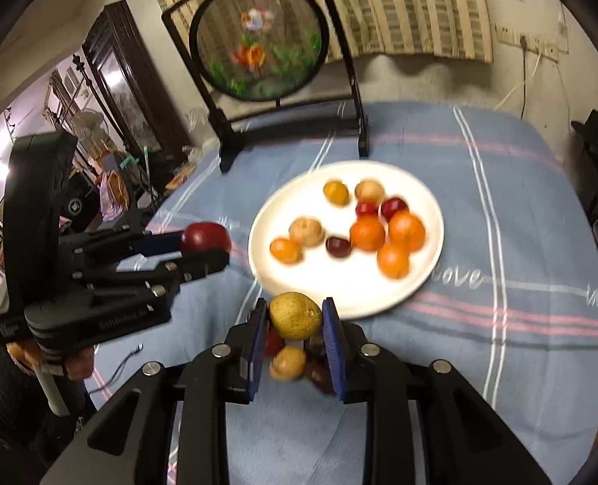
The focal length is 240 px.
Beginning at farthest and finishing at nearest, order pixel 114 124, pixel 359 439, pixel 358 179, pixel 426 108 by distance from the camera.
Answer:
1. pixel 114 124
2. pixel 426 108
3. pixel 358 179
4. pixel 359 439

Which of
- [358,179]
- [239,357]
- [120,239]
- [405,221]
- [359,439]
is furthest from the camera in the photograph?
[358,179]

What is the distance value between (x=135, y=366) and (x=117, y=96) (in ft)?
6.037

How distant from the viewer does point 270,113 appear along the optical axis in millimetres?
477

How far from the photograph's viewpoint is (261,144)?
0.588 m

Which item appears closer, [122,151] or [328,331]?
[328,331]

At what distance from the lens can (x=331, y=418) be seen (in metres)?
0.188

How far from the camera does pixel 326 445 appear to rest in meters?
0.170

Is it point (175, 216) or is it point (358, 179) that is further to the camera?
point (175, 216)

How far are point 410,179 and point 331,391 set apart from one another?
0.287m

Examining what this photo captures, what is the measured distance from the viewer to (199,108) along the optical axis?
1282mm

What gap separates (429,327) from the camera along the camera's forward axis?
21.3cm

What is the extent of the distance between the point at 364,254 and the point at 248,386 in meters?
0.249

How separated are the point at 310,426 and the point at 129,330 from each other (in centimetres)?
19.8

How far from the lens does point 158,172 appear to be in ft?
5.238

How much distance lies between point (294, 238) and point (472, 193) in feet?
0.898

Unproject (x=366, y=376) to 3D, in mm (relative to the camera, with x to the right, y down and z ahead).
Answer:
(22, 44, 68)

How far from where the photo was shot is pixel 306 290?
0.937ft

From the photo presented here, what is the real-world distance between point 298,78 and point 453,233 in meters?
0.398

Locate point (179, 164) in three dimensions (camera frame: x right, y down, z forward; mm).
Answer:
(-818, -537, 1444)

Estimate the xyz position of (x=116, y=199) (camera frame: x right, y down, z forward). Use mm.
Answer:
(-1538, -369, 1578)

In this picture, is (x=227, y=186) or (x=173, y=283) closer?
(x=173, y=283)

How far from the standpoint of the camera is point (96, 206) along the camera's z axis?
3.051 m
